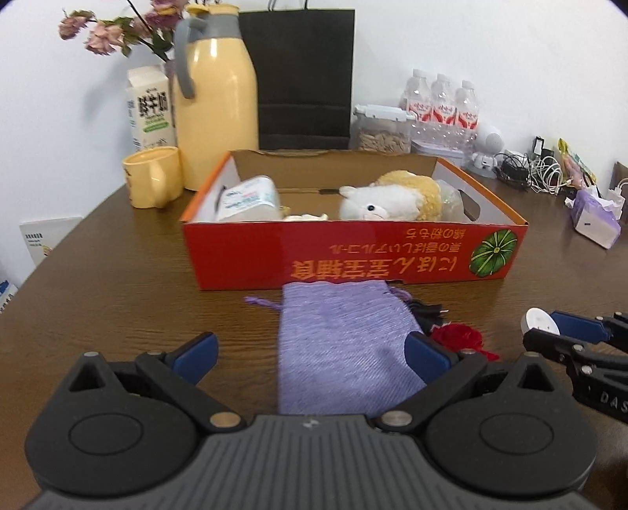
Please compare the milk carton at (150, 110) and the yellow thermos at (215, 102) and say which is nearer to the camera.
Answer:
the yellow thermos
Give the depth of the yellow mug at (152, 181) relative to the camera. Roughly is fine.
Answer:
14 inches
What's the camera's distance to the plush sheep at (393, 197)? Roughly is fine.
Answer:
11 inches
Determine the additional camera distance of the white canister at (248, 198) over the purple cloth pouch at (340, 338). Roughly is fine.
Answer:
3 inches
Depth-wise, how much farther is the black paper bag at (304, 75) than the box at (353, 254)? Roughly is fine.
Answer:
9 inches
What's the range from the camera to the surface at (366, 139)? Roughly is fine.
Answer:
21 inches
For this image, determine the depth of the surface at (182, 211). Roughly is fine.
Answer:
15 inches
